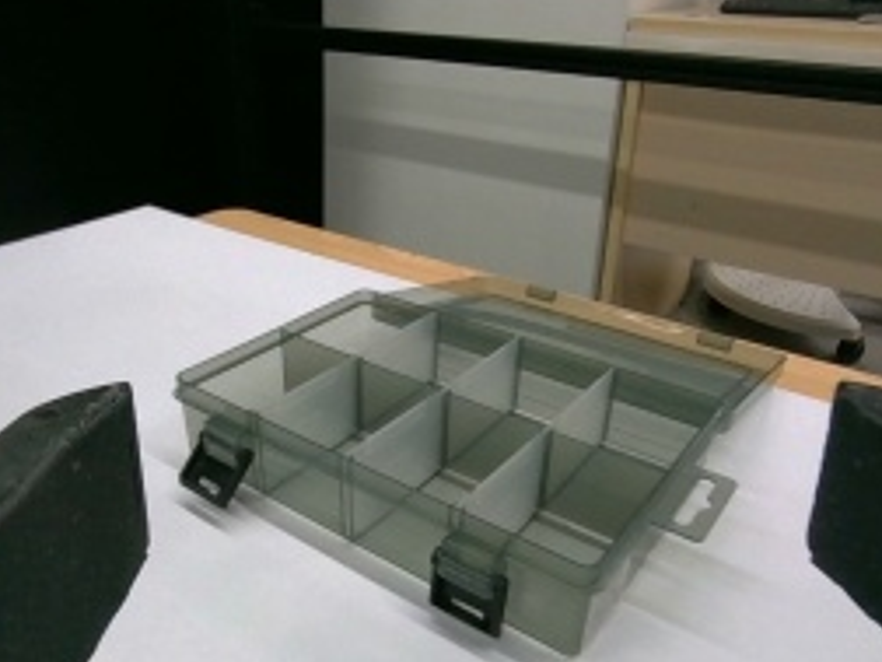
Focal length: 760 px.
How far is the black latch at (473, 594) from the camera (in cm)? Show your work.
True size ~ 2.6 cm
Endpoints: (432, 576), (502, 607)
Apparent size = sqrt((502 - 432)**2 + (607 - 576)**2) = 77 px
Depth = focal length * true size / apparent size = 760 * 2.6 / 77 = 25.7 cm
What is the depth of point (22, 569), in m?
0.068
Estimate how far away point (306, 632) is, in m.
0.254
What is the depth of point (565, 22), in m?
1.355
